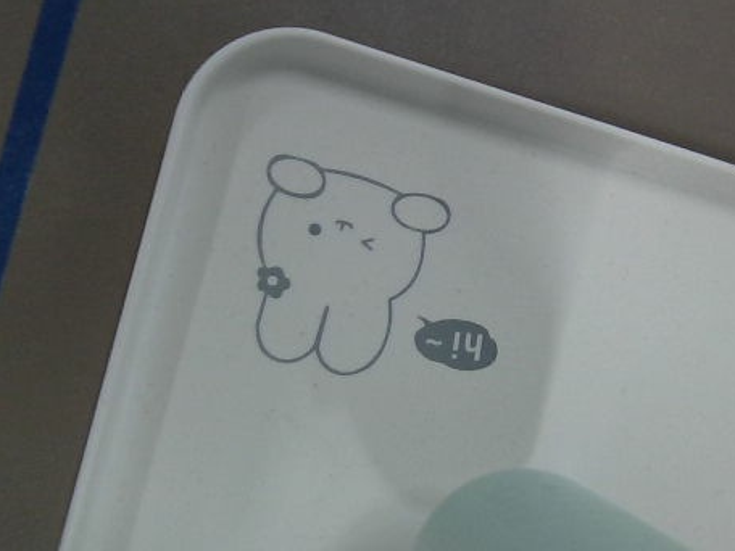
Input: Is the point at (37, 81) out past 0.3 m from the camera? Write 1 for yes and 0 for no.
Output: 0
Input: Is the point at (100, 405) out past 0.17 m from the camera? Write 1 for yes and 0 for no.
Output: 1
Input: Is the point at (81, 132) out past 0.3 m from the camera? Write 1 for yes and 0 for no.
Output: 0
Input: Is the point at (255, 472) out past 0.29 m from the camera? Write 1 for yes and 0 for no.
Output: 0
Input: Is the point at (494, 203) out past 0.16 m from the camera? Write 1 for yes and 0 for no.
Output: 1
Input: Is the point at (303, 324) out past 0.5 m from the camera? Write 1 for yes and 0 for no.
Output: 0
